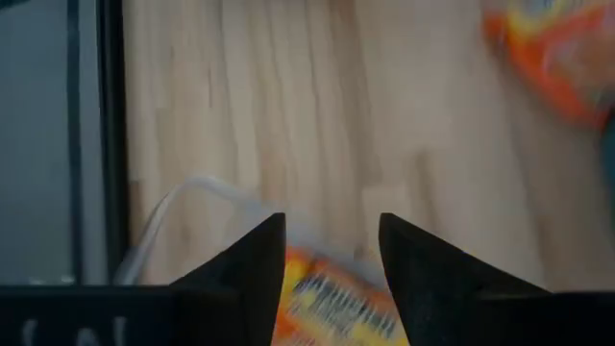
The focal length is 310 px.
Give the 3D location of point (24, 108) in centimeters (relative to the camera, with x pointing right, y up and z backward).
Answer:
(-37.5, 8.9, -40.5)

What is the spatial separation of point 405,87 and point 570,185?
0.158 metres

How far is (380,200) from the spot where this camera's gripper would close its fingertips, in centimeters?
18.3

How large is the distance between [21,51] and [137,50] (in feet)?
0.622

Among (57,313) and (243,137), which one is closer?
(57,313)

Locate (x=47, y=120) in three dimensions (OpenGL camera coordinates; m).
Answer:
(-0.334, 0.070, -0.393)

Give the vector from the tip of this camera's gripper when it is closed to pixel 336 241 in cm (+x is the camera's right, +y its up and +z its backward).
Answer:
(1.5, -4.2, -17.9)

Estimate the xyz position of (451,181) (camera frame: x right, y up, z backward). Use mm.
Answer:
(124, -5, -272)

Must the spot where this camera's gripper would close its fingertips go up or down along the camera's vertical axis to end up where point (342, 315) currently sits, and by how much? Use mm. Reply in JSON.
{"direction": "down", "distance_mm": 89}

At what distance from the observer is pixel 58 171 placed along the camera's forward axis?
0.379 m

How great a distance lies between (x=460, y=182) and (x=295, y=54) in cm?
20.4

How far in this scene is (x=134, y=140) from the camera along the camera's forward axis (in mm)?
356

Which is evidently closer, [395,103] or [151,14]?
[395,103]

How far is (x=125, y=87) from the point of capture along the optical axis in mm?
368

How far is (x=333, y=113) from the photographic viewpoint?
30.5 cm

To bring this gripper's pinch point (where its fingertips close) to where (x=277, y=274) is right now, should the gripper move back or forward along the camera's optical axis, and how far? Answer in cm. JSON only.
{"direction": "back", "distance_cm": 2.1}

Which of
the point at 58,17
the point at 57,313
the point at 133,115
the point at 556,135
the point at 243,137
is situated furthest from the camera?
the point at 58,17

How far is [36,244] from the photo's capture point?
374 mm

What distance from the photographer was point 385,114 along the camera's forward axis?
0.293 meters

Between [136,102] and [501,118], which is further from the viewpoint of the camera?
[136,102]

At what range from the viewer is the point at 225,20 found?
1.141 ft

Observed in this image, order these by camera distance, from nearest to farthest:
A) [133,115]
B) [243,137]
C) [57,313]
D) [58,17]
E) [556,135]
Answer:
[57,313] < [556,135] < [243,137] < [133,115] < [58,17]

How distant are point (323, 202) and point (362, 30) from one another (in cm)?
17.5

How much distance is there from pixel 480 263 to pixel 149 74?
39.6 centimetres

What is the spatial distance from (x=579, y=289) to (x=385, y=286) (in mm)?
148

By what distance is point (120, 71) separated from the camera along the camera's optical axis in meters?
0.371

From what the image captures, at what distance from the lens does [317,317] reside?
23.6 centimetres
